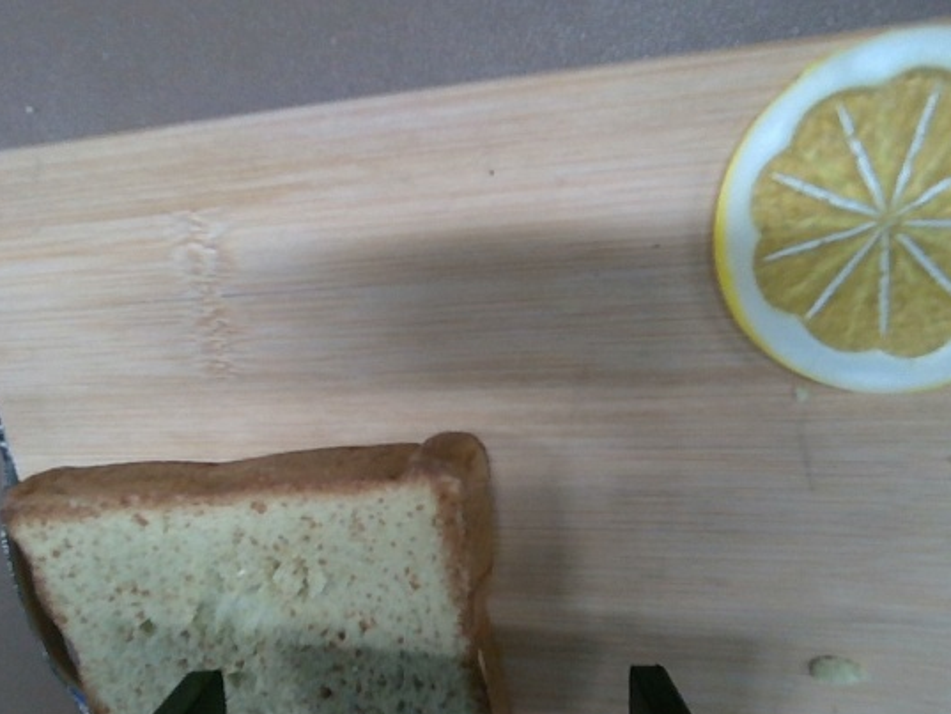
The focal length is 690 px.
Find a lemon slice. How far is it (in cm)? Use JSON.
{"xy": [879, 211], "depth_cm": 11.3}
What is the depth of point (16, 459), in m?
0.179
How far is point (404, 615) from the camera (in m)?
0.145
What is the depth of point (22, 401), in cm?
17.2
